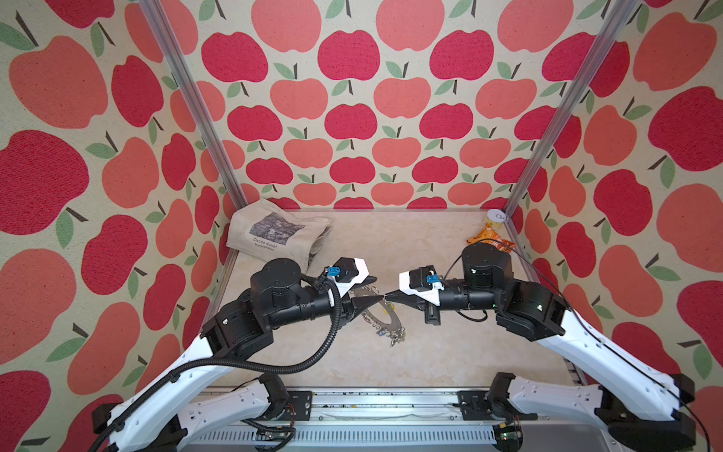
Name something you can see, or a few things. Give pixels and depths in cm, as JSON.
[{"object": "aluminium base rail", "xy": [408, 418], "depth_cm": 73.6}, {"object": "left aluminium corner post", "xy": [161, 24], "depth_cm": 73.5}, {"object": "small yellow white can", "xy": [495, 216], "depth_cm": 113.7}]
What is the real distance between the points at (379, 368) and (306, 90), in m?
0.902
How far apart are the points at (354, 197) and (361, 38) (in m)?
0.590
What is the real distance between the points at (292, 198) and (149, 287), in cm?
65.3
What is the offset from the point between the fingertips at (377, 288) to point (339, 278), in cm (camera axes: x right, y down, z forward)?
-6.5, -3.7, -11.5
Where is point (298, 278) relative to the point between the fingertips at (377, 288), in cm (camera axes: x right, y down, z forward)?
-12.4, -4.0, -13.4
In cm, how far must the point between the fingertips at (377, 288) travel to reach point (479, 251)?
19.9
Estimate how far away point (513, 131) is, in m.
0.995
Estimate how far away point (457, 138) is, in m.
1.024
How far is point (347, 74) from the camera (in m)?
0.870
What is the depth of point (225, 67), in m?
0.846
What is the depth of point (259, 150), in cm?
105.8
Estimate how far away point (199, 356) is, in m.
0.402
